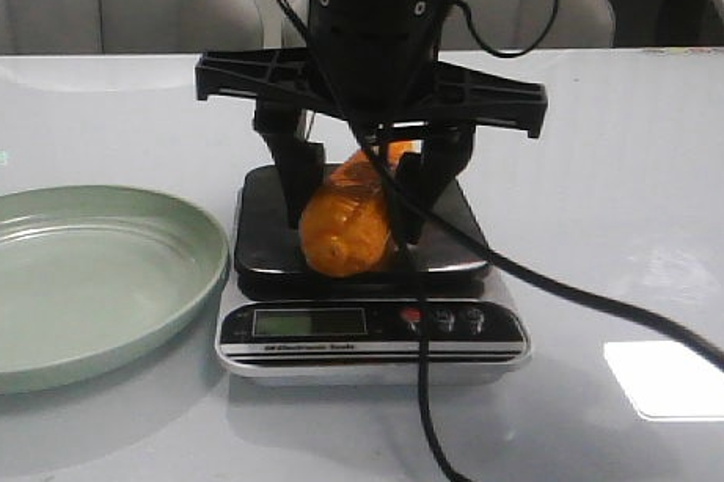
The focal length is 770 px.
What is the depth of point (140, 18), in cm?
119.5
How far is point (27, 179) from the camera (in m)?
0.608
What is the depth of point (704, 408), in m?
0.355
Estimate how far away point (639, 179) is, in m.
0.600
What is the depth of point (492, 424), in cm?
34.6
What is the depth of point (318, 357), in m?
0.352
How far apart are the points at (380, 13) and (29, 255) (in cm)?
28.5
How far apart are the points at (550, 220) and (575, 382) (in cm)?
18.0
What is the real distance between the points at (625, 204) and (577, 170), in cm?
6.5
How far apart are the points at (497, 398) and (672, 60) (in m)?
0.696
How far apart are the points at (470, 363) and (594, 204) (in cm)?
25.8
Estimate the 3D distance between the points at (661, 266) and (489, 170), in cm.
17.0
